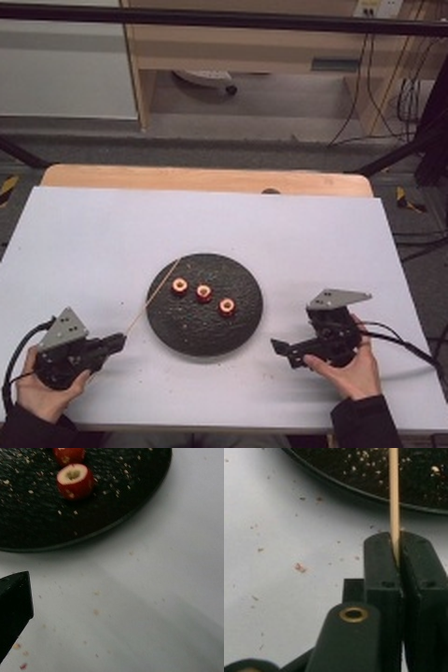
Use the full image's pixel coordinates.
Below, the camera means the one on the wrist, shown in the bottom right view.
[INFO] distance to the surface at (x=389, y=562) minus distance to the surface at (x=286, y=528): -92 mm
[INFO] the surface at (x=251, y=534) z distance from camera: 171 mm
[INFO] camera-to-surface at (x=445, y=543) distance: 176 mm
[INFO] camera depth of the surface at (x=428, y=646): 72 mm
